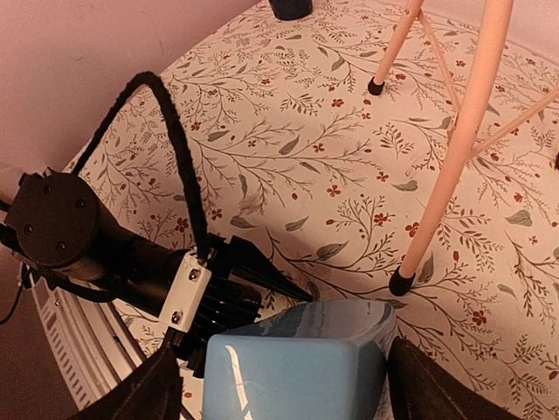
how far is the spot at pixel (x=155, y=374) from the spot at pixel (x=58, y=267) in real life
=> ~110 mm
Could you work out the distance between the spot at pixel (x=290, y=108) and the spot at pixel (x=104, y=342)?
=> ~383 mm
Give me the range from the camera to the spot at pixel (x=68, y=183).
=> ~149 mm
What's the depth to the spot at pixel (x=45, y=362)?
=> ~289 mm
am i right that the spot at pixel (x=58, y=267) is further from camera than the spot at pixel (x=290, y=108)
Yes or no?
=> no
